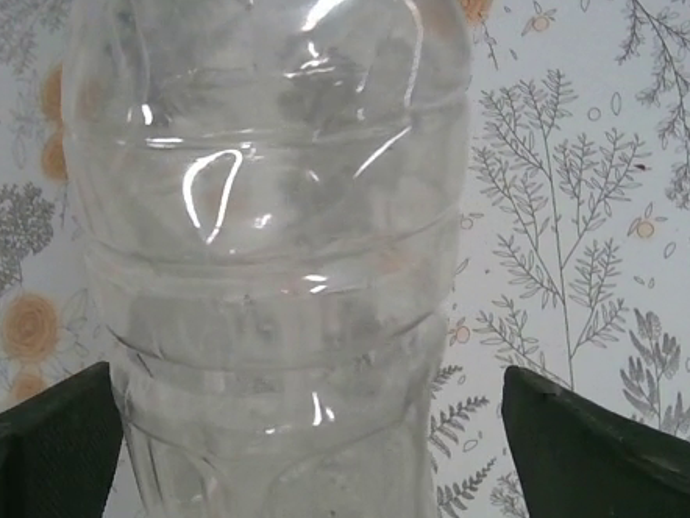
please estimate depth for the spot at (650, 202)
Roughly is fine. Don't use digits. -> thirty centimetres
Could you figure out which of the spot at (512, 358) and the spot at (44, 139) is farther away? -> the spot at (44, 139)
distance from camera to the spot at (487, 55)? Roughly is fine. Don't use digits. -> thirty-three centimetres
